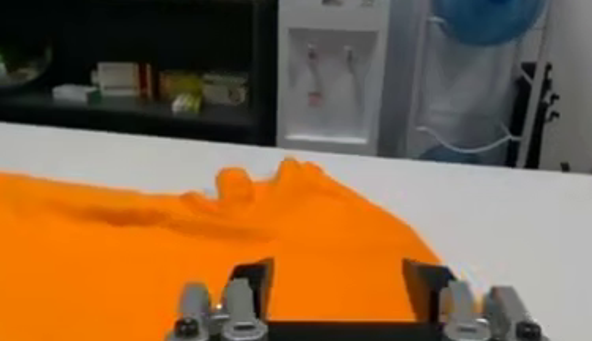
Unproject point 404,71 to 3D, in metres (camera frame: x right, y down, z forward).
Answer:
(0.377, -0.341, 1.761)

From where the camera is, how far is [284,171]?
0.522 meters

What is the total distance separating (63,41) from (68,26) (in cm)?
6.3

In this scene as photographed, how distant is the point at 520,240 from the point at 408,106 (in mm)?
1411

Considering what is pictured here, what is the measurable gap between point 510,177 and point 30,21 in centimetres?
183.3

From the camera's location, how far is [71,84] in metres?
1.922

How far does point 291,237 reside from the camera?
0.429 meters

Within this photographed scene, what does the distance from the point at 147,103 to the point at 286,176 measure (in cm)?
133.2

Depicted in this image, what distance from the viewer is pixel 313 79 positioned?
145.0cm

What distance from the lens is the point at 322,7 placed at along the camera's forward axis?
1.336 m

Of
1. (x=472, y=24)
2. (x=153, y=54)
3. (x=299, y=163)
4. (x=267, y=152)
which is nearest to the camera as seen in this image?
(x=299, y=163)

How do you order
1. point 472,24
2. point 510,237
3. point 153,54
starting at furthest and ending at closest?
1. point 153,54
2. point 472,24
3. point 510,237

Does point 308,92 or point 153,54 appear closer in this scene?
point 308,92

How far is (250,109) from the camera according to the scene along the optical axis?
171.2 centimetres

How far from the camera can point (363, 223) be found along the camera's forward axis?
0.447 meters

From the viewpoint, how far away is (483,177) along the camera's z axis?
1.799ft

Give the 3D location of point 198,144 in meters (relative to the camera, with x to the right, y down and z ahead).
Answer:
(-0.114, -0.031, 0.611)

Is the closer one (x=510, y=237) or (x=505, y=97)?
(x=510, y=237)

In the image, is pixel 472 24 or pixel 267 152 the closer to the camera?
pixel 267 152

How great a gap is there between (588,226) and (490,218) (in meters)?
0.088

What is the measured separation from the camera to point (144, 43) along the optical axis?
5.979 feet

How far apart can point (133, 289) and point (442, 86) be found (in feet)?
5.138

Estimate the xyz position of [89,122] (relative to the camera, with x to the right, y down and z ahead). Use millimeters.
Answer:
(-696, -164, 1761)
